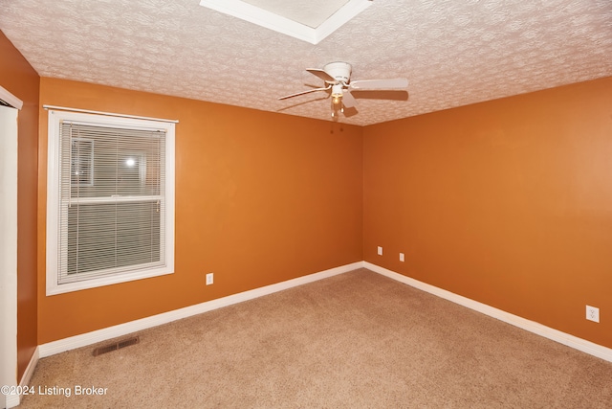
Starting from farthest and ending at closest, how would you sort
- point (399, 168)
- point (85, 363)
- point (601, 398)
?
point (399, 168)
point (85, 363)
point (601, 398)

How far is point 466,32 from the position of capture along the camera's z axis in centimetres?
168

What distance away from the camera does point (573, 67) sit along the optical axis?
220cm

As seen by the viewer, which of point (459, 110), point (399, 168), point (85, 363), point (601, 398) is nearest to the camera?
point (601, 398)

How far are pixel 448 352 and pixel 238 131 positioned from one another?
10.3 ft

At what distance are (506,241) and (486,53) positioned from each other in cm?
207

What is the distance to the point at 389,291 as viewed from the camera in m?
3.88

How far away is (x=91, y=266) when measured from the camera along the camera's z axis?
2.73 meters

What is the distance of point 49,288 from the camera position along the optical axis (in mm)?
2502

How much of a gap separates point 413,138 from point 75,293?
13.8ft

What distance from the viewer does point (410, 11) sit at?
147 centimetres

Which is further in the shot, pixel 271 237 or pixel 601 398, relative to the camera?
pixel 271 237

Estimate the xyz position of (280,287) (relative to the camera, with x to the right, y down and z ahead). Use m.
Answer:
(-0.35, 1.14, 3.93)

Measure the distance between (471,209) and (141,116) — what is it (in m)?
3.75

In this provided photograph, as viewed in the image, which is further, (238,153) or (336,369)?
(238,153)

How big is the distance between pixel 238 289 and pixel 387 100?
2.83 meters

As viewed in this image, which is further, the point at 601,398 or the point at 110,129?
the point at 110,129

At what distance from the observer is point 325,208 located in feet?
14.2

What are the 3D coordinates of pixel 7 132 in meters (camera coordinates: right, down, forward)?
(-1.97, -0.47, 1.89)

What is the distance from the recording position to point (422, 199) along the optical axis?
392 cm

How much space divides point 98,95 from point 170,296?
2.10m

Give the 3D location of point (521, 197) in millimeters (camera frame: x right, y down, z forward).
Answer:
(2230, -69, 2971)

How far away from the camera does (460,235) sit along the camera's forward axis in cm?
353
